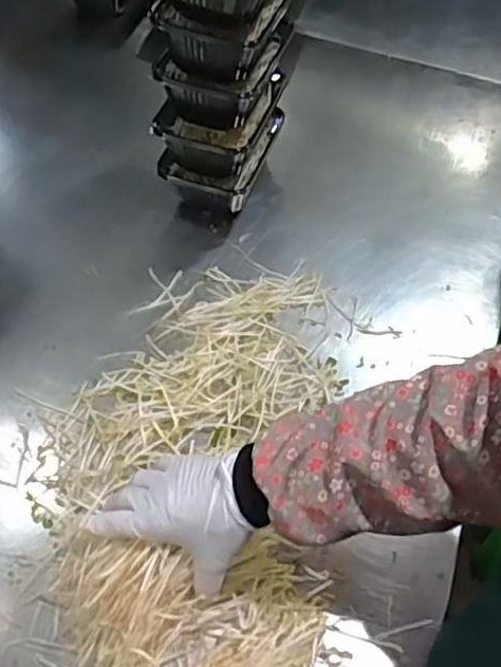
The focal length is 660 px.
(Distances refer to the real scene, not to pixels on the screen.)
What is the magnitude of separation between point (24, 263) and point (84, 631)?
0.426 meters

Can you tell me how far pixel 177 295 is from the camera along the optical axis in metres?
0.785

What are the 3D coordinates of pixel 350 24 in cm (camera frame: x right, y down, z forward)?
(17.7, -54.7, 114.3)

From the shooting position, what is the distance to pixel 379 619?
1.912 ft

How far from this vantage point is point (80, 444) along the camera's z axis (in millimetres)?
665

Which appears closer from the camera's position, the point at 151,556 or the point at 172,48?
the point at 151,556

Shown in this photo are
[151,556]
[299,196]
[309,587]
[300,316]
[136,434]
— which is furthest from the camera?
[299,196]

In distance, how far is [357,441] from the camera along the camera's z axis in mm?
459

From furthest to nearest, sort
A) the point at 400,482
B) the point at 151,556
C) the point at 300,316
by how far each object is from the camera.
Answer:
the point at 300,316, the point at 151,556, the point at 400,482

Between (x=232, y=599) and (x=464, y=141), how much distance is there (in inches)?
30.28

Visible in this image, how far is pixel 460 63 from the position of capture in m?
1.082

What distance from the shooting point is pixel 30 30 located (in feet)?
3.717

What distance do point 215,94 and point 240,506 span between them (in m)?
0.434

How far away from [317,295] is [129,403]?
25.5 cm

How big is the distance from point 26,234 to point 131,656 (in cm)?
50.2

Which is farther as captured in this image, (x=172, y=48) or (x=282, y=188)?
(x=282, y=188)

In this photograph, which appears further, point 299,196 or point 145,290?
point 299,196

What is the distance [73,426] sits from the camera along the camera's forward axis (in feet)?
2.223

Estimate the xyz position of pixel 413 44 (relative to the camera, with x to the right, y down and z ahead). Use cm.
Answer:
(29.5, -52.2, 116.5)

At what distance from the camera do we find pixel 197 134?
766 mm

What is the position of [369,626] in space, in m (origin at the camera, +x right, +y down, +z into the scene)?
(0.103, 0.253, 0.580)

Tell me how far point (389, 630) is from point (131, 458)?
28.4cm

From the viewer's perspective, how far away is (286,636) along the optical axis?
0.544 m
